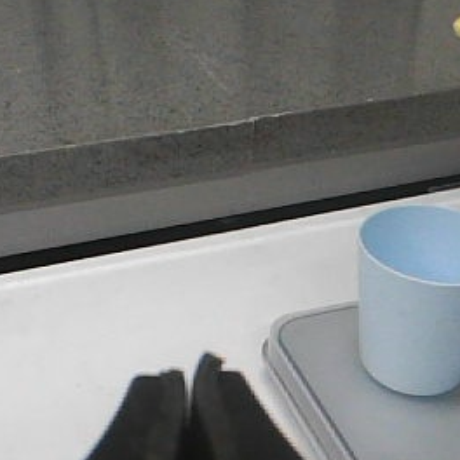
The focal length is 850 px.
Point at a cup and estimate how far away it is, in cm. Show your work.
Position in the image: (434, 262)
Edge pixels: (434, 206), (434, 394)
Size in pixels = 394 - 206 = 188 px
True size ≈ 10.0 cm
Distance = focal length × true size / size in pixels = 850 × 10.0 / 188 = 45.2 cm
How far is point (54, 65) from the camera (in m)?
0.71
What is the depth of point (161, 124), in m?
0.61
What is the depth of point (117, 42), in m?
0.76
